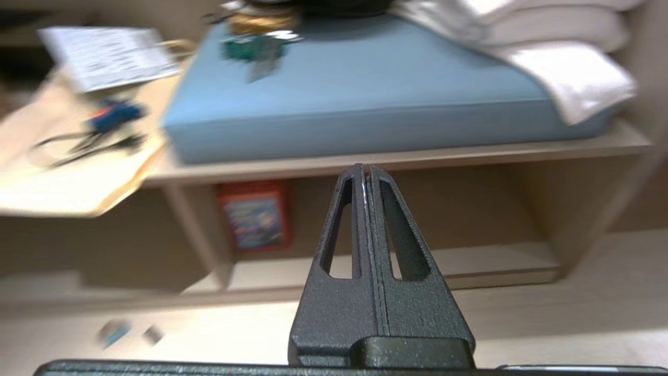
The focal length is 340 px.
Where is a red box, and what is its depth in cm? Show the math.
Location: (253, 200)
Endpoints: (225, 219), (287, 213)
Apparent size = √((287 − 225)² + (219 − 213)²) = 62 px
True size ≈ 14.0 cm
Distance = focal length × true size ÷ apparent size = 340 × 14.0 ÷ 62 = 76.8 cm
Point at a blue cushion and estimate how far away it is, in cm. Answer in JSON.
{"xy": [377, 87], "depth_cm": 52.1}
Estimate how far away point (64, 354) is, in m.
0.739
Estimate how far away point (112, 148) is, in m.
0.578
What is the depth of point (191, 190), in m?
0.598
